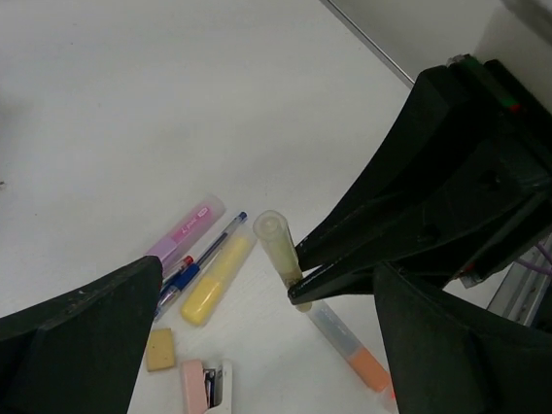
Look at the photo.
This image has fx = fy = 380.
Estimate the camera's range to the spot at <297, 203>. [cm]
roughly 45.9 centimetres

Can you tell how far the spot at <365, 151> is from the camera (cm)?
roughly 55.1 centimetres

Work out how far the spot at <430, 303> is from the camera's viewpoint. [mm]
roughly 94 millimetres

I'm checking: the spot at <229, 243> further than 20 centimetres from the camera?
yes

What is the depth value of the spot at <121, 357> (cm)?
roughly 11.2 centimetres

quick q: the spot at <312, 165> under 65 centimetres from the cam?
yes

